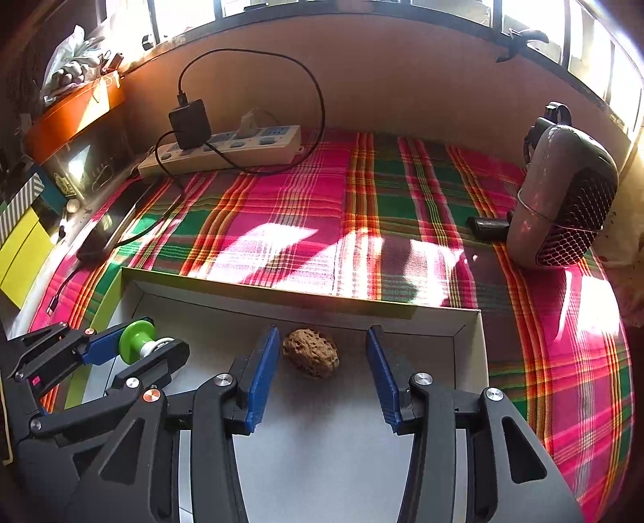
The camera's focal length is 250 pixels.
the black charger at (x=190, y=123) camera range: 257 mm
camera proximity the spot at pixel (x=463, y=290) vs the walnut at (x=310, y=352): the walnut at (x=310, y=352)
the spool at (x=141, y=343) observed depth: 117 mm
